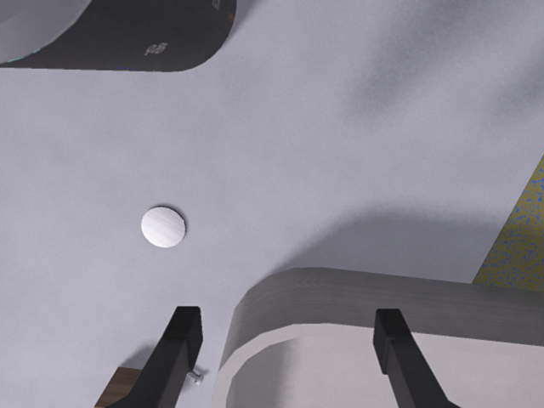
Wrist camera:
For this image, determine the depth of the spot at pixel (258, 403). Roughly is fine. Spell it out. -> Twenty-four centimetres
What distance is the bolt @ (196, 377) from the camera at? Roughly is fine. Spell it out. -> Twenty-four centimetres
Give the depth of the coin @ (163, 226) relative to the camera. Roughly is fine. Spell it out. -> Twenty centimetres
